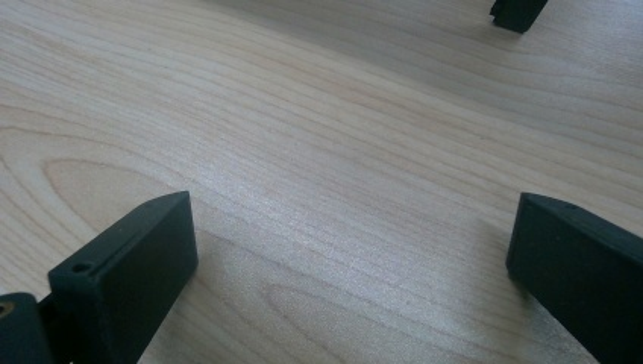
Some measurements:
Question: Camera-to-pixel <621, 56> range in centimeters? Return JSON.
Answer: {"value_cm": 10.1}

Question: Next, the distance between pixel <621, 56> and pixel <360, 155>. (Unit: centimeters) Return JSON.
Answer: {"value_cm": 8.9}

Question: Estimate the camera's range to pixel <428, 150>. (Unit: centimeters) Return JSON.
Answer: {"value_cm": 8.7}

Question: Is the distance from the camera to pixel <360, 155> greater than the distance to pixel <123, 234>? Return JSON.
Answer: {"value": true}

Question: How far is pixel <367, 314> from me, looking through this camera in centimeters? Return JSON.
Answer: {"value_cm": 6.9}

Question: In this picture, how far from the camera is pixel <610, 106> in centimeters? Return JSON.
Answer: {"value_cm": 9.3}

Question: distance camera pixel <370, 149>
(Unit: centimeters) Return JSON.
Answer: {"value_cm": 8.8}

